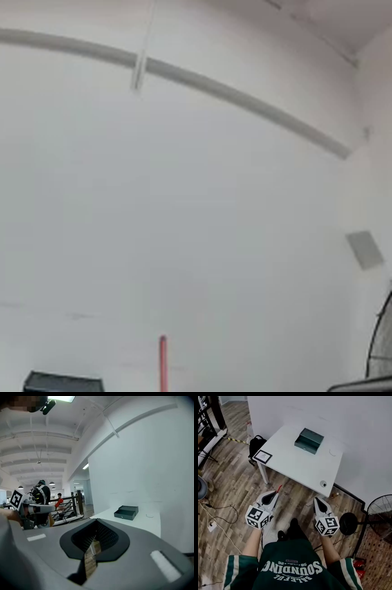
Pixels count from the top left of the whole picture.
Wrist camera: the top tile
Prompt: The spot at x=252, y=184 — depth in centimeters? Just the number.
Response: 125

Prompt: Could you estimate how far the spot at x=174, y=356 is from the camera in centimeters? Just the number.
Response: 84

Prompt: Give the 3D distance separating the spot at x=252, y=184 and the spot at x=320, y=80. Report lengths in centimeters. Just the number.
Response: 101

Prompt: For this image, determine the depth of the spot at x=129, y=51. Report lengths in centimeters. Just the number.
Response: 116

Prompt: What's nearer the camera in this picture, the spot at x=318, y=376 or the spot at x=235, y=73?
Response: spot at x=318, y=376

